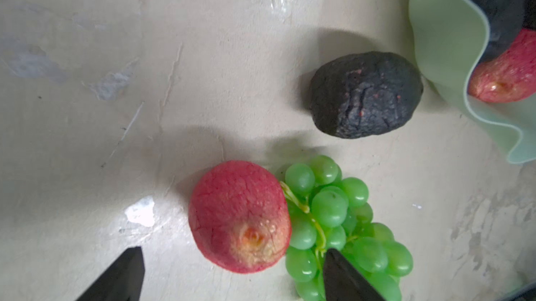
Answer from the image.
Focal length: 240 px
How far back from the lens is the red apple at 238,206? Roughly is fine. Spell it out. eleven centimetres
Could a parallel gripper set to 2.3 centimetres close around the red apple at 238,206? no
